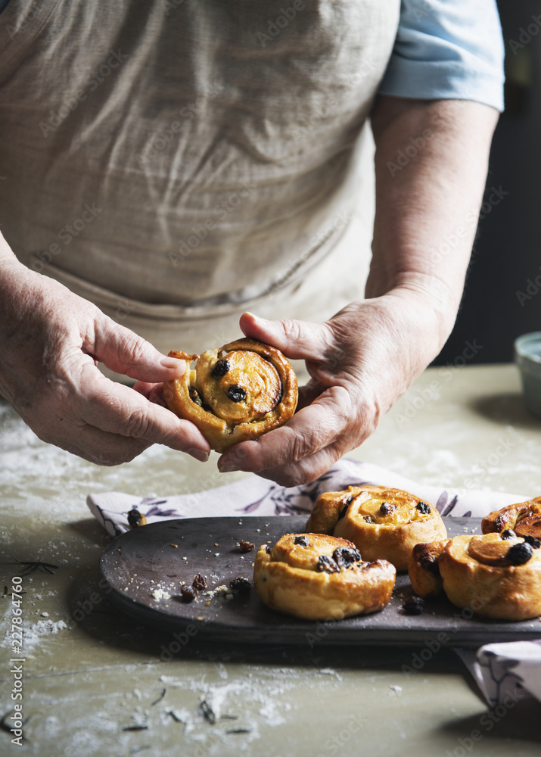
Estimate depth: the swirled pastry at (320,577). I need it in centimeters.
66
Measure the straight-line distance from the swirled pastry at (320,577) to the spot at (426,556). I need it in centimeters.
8
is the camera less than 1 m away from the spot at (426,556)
Yep.
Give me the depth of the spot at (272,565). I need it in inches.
27
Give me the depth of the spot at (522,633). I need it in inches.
26
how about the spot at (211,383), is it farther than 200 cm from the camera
Nope.
